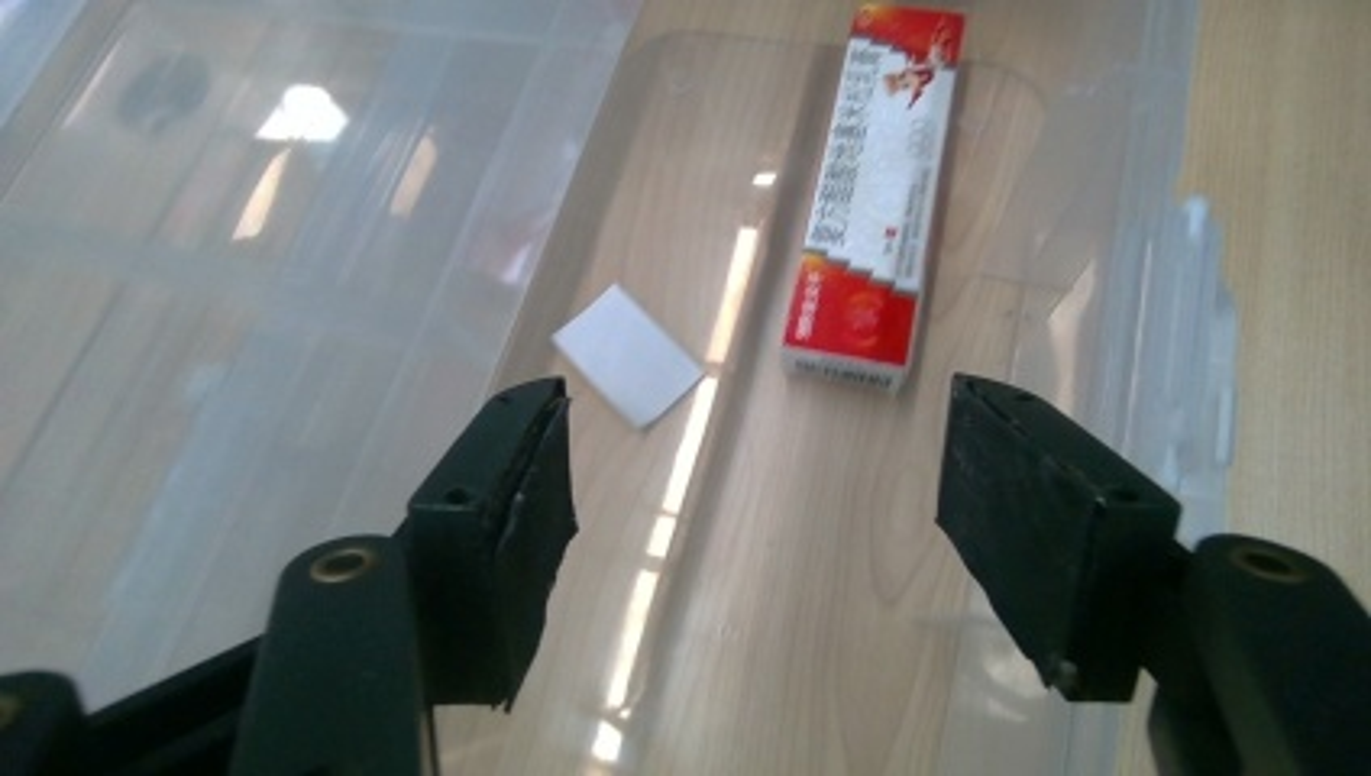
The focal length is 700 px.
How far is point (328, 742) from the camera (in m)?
0.05
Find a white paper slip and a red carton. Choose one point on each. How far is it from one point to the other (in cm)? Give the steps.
White paper slip: pixel (625, 354), depth ≈ 25.9 cm
Red carton: pixel (858, 282), depth ≈ 22.7 cm
Offset across the image ≈ 8.1 cm
Depth offset = 25.9 − 22.7 = 3.2 cm
Straight-line distance = √(offset across the image² + depth offset²) = √(8.1² + 3.2²) = 8.7 cm
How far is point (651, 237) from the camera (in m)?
0.28
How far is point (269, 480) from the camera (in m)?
0.27
